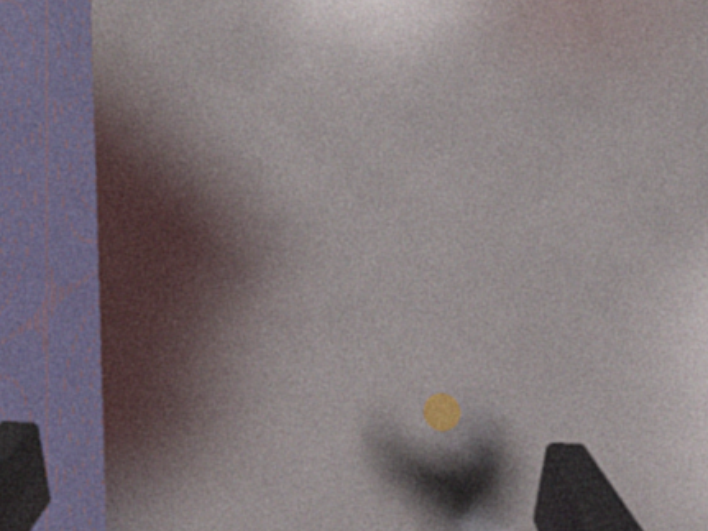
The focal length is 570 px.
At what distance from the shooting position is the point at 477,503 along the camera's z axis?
13.57 inches

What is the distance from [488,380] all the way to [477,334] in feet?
0.098

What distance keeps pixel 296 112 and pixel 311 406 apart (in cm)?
22.1

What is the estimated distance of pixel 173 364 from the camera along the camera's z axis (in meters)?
0.404

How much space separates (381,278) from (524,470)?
149 mm

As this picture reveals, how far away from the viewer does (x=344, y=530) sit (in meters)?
0.355

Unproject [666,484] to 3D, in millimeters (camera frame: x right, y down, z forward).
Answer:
(179, 125, 329)

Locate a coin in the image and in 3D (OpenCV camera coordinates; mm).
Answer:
(442, 411), at (56, 92, 359)

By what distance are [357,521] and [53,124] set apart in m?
1.380

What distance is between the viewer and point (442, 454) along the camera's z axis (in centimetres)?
35.5

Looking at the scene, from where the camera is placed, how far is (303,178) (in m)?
0.421

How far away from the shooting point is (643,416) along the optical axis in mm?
339

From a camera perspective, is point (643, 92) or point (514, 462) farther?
point (643, 92)

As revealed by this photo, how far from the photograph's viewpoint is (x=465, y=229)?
0.388m

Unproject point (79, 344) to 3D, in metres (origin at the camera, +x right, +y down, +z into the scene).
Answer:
(-0.595, 0.172, 1.230)

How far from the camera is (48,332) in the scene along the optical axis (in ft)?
4.108
